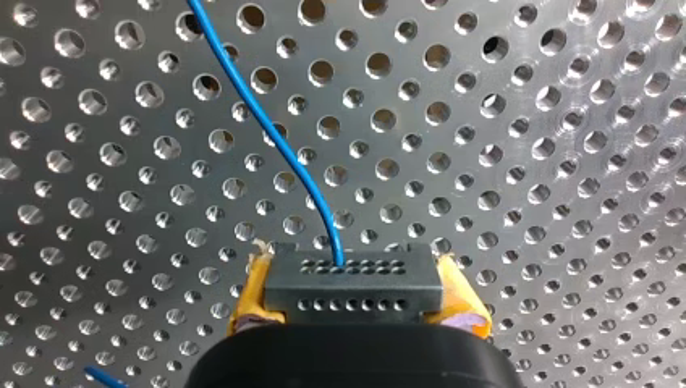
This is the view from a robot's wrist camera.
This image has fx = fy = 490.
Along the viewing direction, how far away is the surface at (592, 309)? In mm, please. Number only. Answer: 236
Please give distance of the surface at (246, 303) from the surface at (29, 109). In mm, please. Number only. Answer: 117
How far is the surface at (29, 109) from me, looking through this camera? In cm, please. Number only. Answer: 17.0
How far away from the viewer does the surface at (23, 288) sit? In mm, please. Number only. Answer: 207
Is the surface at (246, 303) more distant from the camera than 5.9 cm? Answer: Yes.
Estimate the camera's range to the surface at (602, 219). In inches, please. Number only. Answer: 8.1
